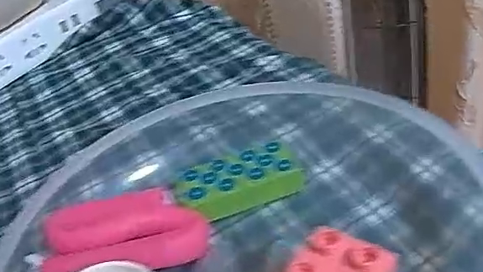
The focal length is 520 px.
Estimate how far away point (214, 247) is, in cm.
24.3
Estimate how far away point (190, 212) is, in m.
0.244
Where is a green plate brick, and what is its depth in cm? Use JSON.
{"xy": [244, 180], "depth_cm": 25.6}
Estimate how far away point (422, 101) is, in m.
0.693
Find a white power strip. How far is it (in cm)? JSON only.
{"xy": [20, 47], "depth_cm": 47.5}
